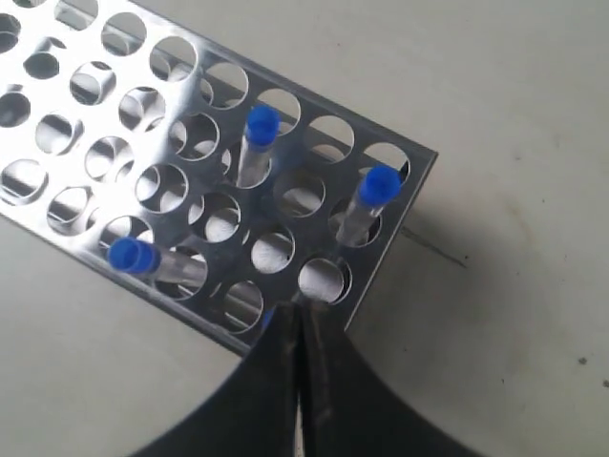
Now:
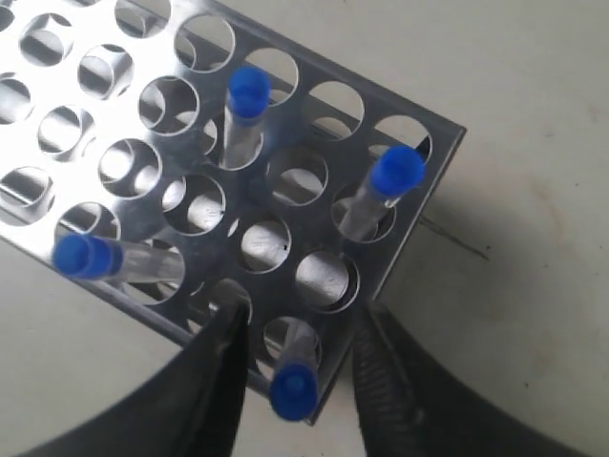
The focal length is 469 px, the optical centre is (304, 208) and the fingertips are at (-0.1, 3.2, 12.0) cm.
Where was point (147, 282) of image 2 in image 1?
[172, 282]
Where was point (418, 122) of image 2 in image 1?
[398, 148]
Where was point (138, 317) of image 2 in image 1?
[169, 310]
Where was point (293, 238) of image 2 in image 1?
[297, 244]
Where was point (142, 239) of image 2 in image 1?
[171, 246]
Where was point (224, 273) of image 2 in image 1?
[239, 274]
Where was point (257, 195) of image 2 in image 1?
[267, 208]
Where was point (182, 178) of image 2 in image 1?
[201, 198]
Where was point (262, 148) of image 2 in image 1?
[270, 170]
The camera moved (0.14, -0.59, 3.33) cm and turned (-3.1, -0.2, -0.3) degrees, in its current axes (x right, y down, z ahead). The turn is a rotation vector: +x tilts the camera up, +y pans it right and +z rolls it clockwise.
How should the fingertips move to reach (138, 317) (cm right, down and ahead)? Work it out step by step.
In image 1: (169, 310)
Lens distortion: small
Corrected for the turn = (169, 310) rotated by (3.1, 0.2, 0.3) degrees = (172, 283)
Parallax in x = 172 - 138 = 34 px
Pixels from centre = 172 - 304 = -132 px
Depth = (focal length × move right - pixels from centre × move ahead) / parallax = (469 × 0.14 - (-132) × 3.33) / 34 = (65.66 - (-439.56)) / 34 = 505.22 / 34 = 14.9 cm
Right of the camera = (x - centre x) × depth / focal length = (138 - 304) × 14.9 / 469 = -5.3 cm
Down from the camera = (y - centre y) × depth / focal length = (317 - 208) × 14.9 / 469 = 3.5 cm
Offset = (right, down, depth) - fingertips = (-5.3, 3.5, 14.9) - (-0.1, 3.2, 12.0) = (-5.2, 0.3, 2.9) cm
Between the fingers? no
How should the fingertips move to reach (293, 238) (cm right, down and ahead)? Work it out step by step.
In image 1: (297, 244)
Lens distortion: small
Corrected for the turn = (297, 244) rotated by (3.1, 0.2, 0.3) degrees = (299, 219)
Parallax in y = 219 - 238 = -19 px
Pixels from centre = 219 - 208 = 11 px
Depth = (focal length × move down - pixels from centre × move ahead) / parallax = (469 × (-0.59) - 11 × 3.33) / (-19) = (-276.71 - 36.63) / (-19) = -313.34 / (-19) = 16.5 cm
Right of the camera = (x - centre x) × depth / focal length = (293 - 304) × 16.5 / 469 = -0.4 cm
Down from the camera = (y - centre y) × depth / focal length = (238 - 208) × 16.5 / 469 = 1.1 cm
Offset = (right, down, depth) - fingertips = (-0.4, 1.1, 16.5) - (-0.1, 3.2, 12.0) = (-0.3, -2.1, 4.5) cm
Between the fingers? no
